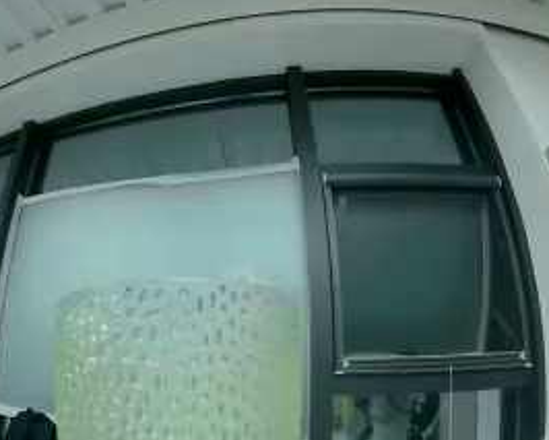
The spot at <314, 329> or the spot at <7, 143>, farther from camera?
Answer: spot at <7, 143>
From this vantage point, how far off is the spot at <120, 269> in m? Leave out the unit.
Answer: 1.34
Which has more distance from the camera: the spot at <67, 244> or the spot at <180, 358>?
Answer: spot at <67, 244>
